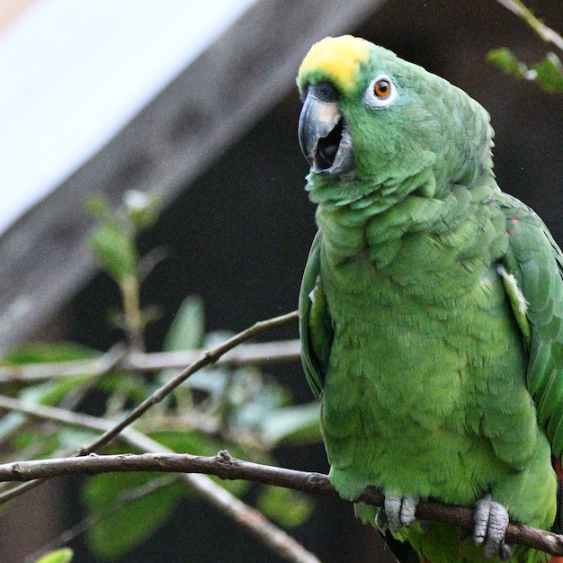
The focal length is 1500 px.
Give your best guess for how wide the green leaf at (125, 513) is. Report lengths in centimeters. Close to 4 cm.
